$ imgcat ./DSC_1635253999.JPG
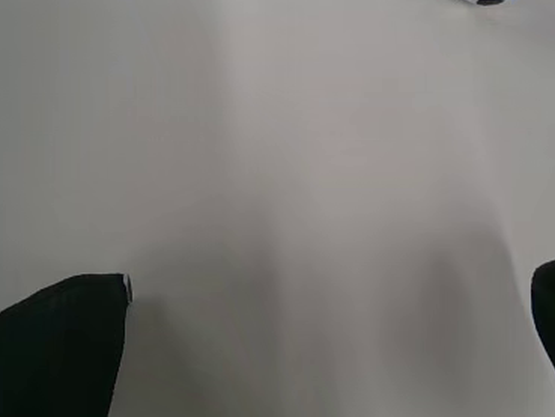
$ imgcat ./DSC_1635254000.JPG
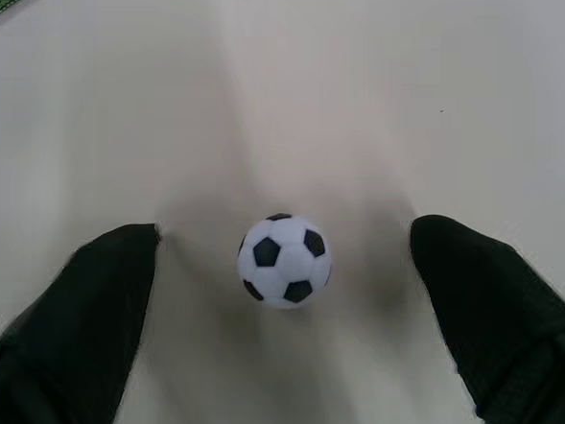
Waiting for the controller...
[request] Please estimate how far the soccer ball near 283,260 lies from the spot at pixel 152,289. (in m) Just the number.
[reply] 0.038
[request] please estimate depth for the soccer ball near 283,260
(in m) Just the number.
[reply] 0.081
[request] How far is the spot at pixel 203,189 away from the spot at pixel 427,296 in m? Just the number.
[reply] 0.067
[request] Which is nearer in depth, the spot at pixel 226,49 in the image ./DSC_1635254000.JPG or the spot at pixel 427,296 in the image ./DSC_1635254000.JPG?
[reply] spot at pixel 427,296 in the image ./DSC_1635254000.JPG
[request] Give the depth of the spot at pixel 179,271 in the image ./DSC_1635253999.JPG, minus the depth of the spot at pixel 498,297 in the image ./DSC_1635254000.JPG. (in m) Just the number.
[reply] 0.039
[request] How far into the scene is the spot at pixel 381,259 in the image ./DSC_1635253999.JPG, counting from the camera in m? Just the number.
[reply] 0.112
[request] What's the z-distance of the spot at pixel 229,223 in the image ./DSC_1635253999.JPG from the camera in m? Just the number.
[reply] 0.111
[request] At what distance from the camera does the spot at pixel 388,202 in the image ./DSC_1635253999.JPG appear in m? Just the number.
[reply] 0.116
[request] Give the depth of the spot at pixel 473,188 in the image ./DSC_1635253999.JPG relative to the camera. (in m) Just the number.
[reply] 0.119
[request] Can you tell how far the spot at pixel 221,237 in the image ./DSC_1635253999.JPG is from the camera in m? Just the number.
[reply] 0.109
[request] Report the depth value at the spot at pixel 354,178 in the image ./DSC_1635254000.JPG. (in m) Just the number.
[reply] 0.113
